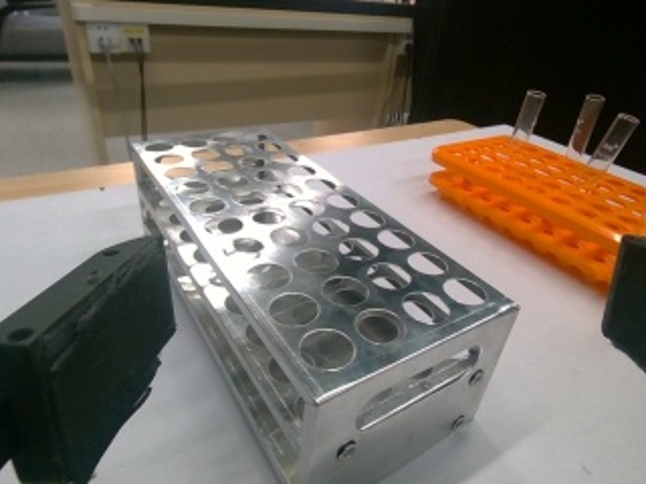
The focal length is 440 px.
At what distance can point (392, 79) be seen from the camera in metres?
1.890

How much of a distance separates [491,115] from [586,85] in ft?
1.077

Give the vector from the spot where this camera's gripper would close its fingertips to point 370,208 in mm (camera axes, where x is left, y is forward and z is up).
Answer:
(-12, 136, 21)

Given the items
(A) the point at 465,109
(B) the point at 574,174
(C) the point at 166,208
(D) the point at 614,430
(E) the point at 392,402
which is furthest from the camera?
(A) the point at 465,109

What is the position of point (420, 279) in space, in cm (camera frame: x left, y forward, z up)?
(-4.3, 19.2, -1.7)

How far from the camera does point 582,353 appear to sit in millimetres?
264

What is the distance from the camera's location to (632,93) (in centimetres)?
105.4

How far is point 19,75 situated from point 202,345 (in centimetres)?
414.2

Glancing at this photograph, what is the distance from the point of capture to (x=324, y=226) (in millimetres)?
224

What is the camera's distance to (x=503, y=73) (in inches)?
53.86

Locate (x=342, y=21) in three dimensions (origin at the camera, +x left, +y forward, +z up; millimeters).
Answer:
(-73, 1634, 828)

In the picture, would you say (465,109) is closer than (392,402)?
No

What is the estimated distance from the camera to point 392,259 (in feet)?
0.667

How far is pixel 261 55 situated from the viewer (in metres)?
1.619

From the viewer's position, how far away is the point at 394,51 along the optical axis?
1.838m

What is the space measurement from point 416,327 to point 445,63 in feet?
4.996

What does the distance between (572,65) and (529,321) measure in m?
1.178

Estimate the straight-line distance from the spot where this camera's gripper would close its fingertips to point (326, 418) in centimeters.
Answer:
6.4

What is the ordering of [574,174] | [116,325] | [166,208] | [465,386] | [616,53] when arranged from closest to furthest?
[116,325] < [465,386] < [166,208] < [574,174] < [616,53]

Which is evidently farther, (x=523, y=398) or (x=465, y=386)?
(x=523, y=398)

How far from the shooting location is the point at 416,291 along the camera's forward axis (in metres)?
0.184

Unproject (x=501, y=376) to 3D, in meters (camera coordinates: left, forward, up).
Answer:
(-0.102, 0.245, -0.076)

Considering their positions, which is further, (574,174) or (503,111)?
(503,111)

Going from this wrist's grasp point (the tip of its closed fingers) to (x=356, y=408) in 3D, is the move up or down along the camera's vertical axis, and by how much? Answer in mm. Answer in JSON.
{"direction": "down", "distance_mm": 55}

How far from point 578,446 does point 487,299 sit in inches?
3.82

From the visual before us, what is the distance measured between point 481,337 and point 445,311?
0.062ft

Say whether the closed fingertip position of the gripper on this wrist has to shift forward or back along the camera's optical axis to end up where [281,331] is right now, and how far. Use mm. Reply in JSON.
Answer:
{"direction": "forward", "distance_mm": 47}
